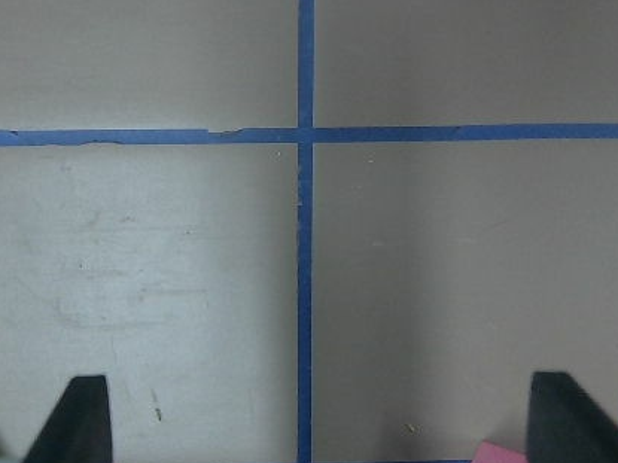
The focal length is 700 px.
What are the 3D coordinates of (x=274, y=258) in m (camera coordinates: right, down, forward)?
(-0.023, 0.018, 0.468)

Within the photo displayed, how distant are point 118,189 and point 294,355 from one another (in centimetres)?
16.4

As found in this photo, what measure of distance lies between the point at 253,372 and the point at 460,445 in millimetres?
157

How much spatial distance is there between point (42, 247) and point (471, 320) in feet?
0.966

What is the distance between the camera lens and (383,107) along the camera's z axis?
1.489 feet

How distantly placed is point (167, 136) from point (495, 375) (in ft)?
0.914

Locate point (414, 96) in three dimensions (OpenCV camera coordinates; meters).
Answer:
(0.068, -0.088, 0.454)

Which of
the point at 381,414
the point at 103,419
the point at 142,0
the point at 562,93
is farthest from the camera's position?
the point at 381,414

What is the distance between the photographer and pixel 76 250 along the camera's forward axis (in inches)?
17.99

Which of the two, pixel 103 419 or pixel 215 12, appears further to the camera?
pixel 215 12

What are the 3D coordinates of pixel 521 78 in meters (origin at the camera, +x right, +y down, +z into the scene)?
(0.137, -0.099, 0.457)

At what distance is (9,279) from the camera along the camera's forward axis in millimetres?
457

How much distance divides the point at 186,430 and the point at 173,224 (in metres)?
0.148

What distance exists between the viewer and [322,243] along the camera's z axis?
0.468m

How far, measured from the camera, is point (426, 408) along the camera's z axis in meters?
0.497

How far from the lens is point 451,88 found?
0.455 metres

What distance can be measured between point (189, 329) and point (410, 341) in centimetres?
15.2

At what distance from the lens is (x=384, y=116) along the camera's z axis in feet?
1.493

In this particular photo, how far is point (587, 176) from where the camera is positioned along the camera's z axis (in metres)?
0.473

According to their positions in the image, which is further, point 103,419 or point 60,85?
point 60,85

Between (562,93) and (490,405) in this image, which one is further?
(490,405)

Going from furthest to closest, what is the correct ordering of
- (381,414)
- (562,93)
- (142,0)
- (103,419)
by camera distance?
(381,414) → (562,93) → (142,0) → (103,419)

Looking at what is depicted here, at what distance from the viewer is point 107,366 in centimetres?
47.4
